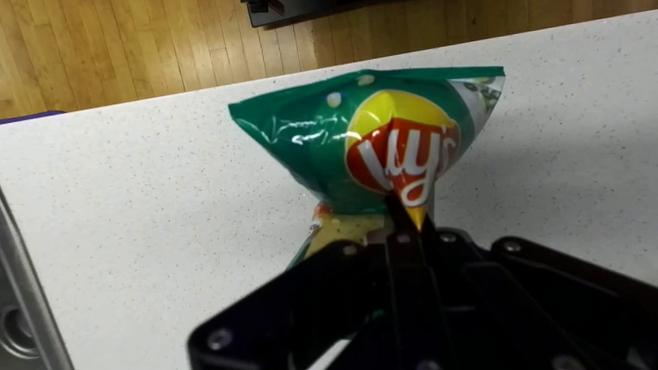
Q: Looking at this photo, what's the depth of the spot at 192,184? (in m) Leave out the unit.
A: 0.465
Q: Determine the distance from the spot at 459,228 to the spot at 82,339. (in m) Leave out the unit.
A: 0.527
Q: Which is closer to where the photo was taken from, the spot at 53,26 or the spot at 643,259?
A: spot at 643,259
